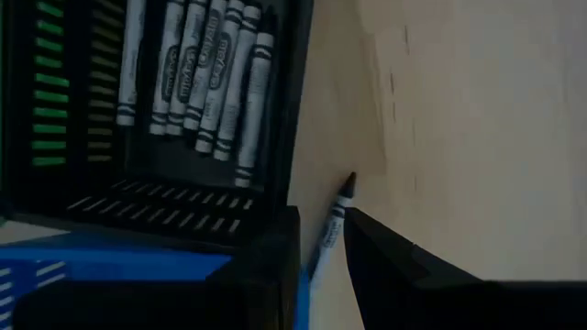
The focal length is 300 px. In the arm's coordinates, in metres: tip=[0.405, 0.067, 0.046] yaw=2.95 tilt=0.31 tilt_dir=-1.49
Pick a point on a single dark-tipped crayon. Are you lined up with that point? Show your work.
Single dark-tipped crayon: pixel (332, 227)
Where the gripper would land: (322, 195)
Offset right in the image ≈ 0.006 m
Offset up in the image ≈ -0.018 m
Image right, in the arm's axes = (cos(yaw), sin(yaw)) = (cos(2.95), sin(2.95)) = (-0.982, 0.190)
Image up, in the arm's axes = (-sin(yaw), cos(yaw)) = (-0.190, -0.982)
Move = offset right * image right + offset up * image up = 0.006 * (-0.982, 0.190) + (-0.018) * (-0.190, -0.982) = (-0.002, 0.019) m
Goal = tip + move = (0.405, 0.067) + (-0.002, 0.019) = (0.403, 0.086) m
Distance to move = sqrt((-0.002)^2 + 0.019^2) = 0.019 m
Lined up (within 0.02 m)? 0.019 < 0.02, so yes
